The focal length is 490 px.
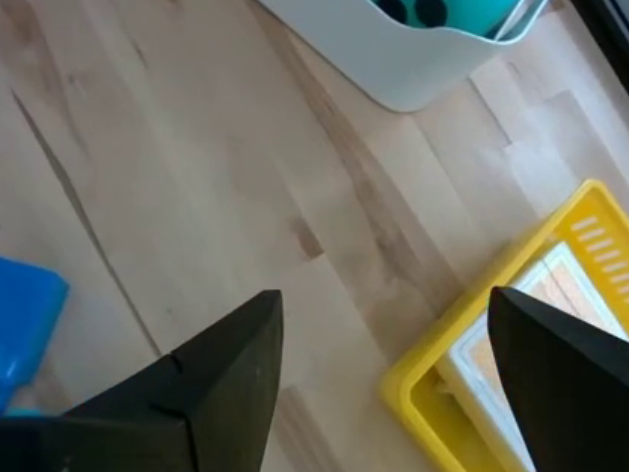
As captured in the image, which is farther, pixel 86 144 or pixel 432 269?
pixel 432 269

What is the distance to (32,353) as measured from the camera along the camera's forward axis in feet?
0.565

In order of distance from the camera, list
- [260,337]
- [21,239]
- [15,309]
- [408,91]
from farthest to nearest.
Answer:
1. [408,91]
2. [21,239]
3. [15,309]
4. [260,337]

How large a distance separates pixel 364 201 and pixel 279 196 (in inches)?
1.75

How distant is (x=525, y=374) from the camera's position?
0.086 meters

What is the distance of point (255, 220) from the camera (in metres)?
0.233

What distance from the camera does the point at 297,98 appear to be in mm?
256

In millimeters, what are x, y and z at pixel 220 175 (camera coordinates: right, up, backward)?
(-43, 28, -233)

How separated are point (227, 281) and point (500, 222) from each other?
15.8 cm

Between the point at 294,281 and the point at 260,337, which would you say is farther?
the point at 294,281

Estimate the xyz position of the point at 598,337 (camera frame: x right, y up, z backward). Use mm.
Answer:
(46, -16, -76)

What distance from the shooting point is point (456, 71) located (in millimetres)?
225

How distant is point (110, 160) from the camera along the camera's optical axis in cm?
22.0

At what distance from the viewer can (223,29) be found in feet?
0.831

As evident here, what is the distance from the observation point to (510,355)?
9.2 centimetres

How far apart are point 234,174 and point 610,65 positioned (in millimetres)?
296

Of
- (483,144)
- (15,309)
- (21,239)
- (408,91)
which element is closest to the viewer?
(15,309)

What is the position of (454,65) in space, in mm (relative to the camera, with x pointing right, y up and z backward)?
(65, 78, -221)

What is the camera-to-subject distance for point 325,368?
0.225m

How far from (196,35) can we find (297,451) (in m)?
0.203

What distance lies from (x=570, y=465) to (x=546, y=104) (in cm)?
29.3

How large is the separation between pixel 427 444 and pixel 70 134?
0.635ft

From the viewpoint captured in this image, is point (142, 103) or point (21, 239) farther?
point (142, 103)
